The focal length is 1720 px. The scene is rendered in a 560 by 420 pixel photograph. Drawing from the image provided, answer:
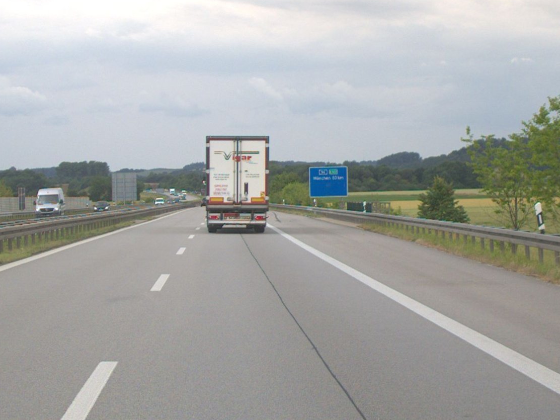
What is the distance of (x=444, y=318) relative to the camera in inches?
841

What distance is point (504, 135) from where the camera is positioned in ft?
248

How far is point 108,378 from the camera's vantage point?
14.2 meters

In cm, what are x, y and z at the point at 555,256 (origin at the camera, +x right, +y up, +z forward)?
(596, -100, 3760)

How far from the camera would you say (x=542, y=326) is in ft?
66.0

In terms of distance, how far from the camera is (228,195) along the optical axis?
69.9 metres

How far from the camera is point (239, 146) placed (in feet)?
229

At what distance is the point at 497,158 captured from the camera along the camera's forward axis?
2908 inches

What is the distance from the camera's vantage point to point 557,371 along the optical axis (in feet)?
49.5

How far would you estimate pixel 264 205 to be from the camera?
70012 millimetres
